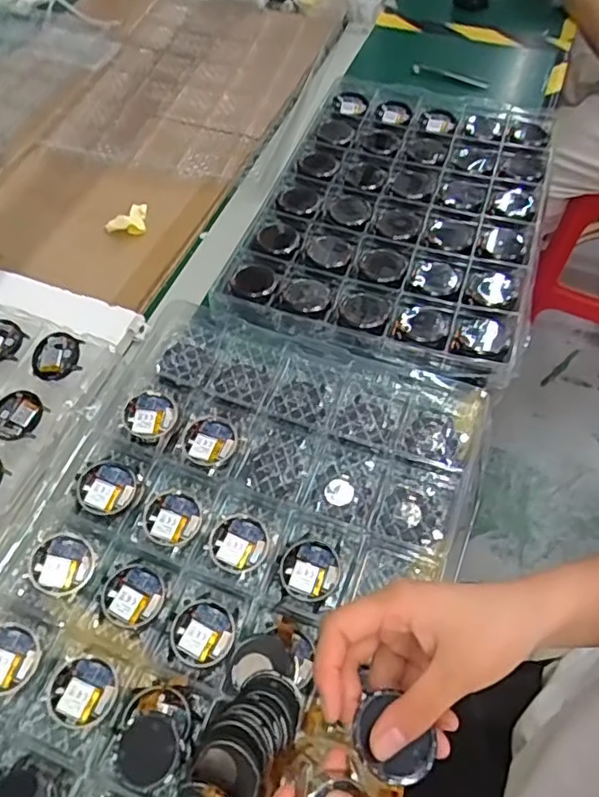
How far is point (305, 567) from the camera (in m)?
0.444
